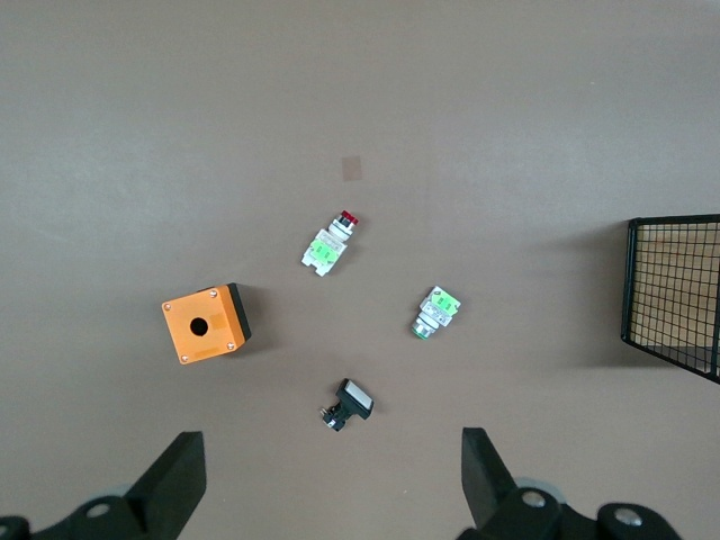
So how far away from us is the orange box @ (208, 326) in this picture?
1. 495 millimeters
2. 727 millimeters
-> 1
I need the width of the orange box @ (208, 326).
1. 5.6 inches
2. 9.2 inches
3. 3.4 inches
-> 3
